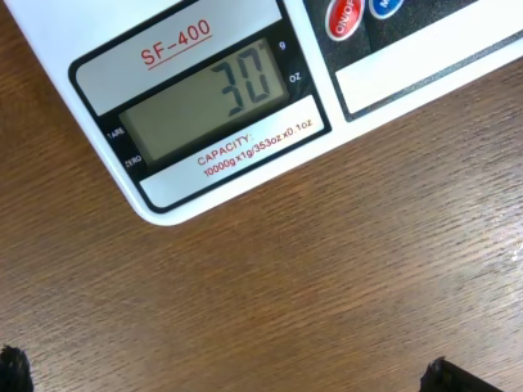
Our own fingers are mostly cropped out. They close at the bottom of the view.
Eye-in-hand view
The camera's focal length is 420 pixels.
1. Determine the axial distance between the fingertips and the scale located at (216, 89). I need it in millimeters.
69
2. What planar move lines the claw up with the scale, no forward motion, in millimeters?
left: 5; up: 54
